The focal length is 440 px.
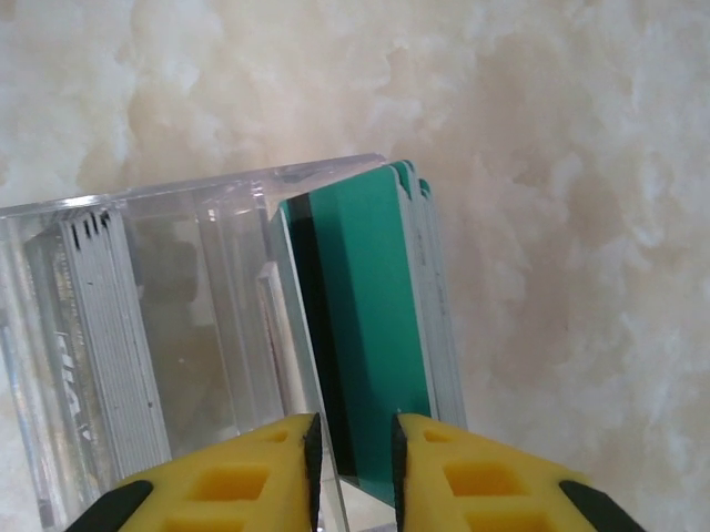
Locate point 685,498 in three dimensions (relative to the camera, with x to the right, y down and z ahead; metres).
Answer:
(0.184, 0.127, 0.241)

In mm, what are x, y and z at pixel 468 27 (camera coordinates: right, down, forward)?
(51, -109, 194)

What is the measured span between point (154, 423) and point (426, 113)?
156 mm

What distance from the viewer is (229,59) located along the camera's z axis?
162mm

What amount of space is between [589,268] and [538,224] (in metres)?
0.038

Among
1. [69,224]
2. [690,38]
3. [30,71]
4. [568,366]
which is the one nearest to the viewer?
[69,224]

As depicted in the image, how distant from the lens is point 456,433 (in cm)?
7.9

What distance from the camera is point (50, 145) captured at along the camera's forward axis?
5.70 inches

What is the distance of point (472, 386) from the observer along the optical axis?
0.197 metres

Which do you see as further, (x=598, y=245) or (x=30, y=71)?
(x=598, y=245)

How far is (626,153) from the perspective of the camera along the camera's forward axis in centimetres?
22.4

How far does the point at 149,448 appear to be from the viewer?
10.4 centimetres

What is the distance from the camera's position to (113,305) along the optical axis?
3.98 inches

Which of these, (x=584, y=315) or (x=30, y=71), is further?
(x=584, y=315)

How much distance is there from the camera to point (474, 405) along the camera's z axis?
0.650 feet

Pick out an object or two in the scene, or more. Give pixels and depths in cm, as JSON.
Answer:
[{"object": "teal credit card", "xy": [367, 320], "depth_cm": 11.1}]

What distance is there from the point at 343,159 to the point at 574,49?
0.134 metres

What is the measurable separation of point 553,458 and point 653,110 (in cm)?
18.9
